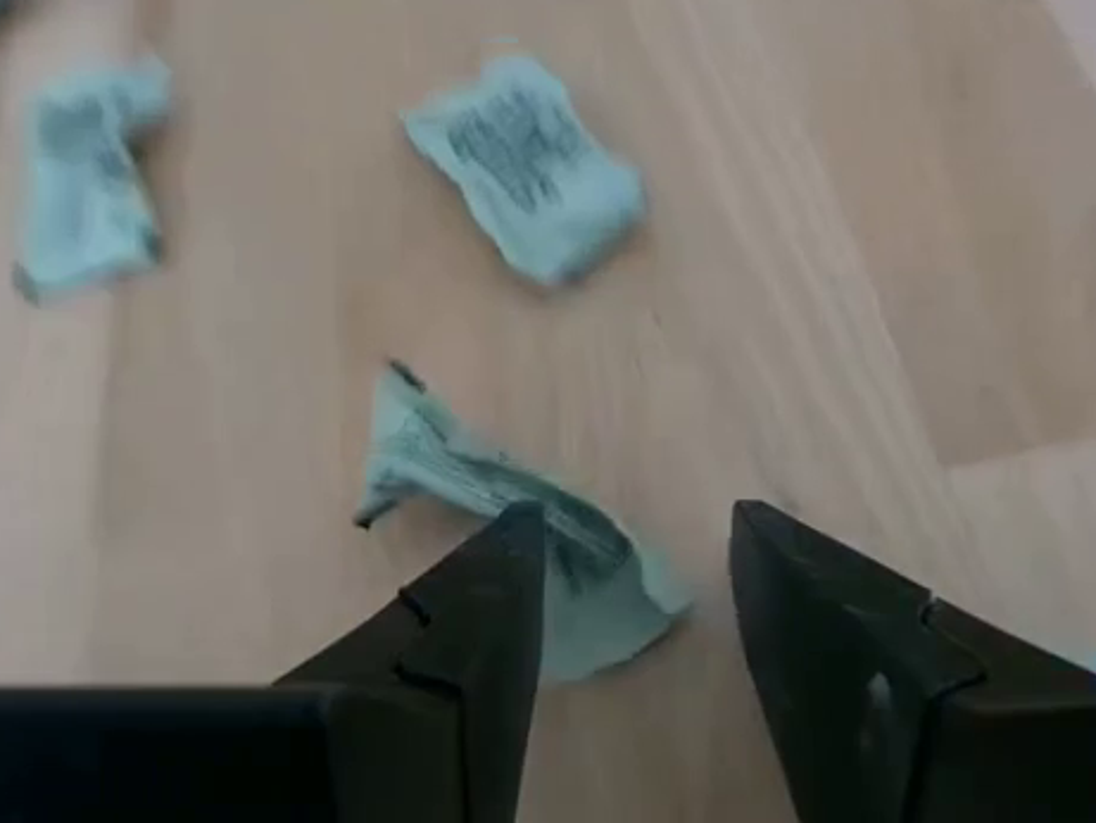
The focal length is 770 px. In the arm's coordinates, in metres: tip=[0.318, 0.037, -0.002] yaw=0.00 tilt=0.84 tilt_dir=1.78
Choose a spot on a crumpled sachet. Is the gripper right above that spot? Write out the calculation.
Crumpled sachet: pixel (464, 481)
Where the gripper would land: (641, 543)
Error right in the image ≈ -0.026 m
Error up in the image ≈ 0.009 m
Image right, in the arm's axes = (cos(yaw), sin(yaw)) = (cos(0.00), sin(0.00)) = (1.000, 0.000)
Image up, in the arm's axes = (-sin(yaw), cos(yaw)) = (0.000, 1.000)
Move = error right · image right + error up · image up = -0.026 · (1.000, 0.000) + 0.009 · (0.000, 1.000) = (-0.026, 0.009) m
New position = tip + move = (0.318, 0.037) + (-0.026, 0.009) = (0.292, 0.046) m
Distance to move = √((-0.026)² + 0.009²) = 0.028 m
Lined up (within 0.02 m)? 0.028 ≥ 0.02, so no
